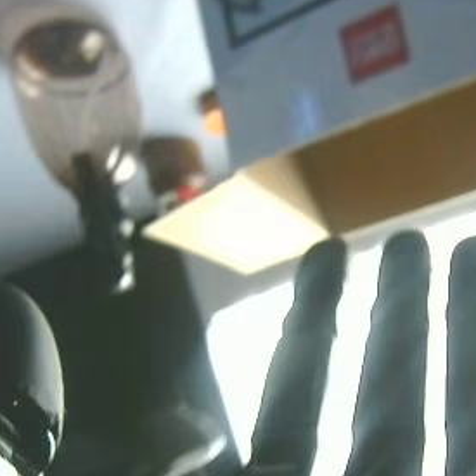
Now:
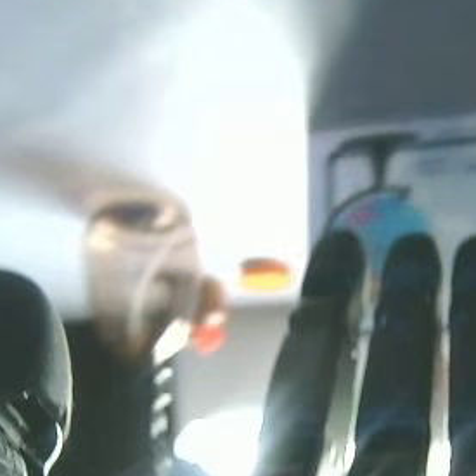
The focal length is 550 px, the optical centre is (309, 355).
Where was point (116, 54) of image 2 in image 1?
out of view
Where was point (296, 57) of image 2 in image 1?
out of view
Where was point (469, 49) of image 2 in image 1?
out of view
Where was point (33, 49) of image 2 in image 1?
out of view
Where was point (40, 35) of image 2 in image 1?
out of view
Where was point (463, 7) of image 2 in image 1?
out of view
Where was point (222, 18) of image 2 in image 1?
out of view
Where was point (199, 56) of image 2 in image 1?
out of view
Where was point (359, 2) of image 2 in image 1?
out of view
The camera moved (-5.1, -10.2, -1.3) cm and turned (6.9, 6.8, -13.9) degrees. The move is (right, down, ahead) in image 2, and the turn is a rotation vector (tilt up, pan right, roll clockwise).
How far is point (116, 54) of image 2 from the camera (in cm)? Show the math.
Match in image 1: out of view, so can't triangulate
Depth by eye ≈ 22.5 cm
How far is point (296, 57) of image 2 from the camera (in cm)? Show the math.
Match in image 1: out of view, so can't triangulate
Depth by eye ≈ 23.0 cm
